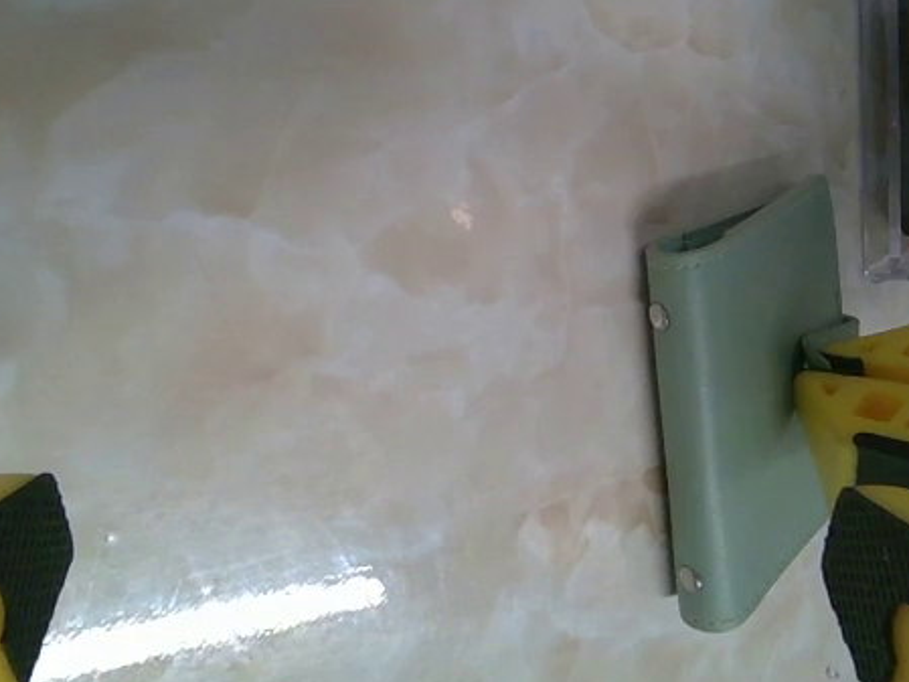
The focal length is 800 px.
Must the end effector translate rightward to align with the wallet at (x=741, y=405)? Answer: yes
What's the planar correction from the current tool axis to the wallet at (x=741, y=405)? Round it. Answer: Right by 7 cm, down by 5 cm.
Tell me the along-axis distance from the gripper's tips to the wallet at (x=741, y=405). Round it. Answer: Approx. 9 cm.
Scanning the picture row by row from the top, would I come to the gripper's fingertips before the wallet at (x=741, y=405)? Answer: No.
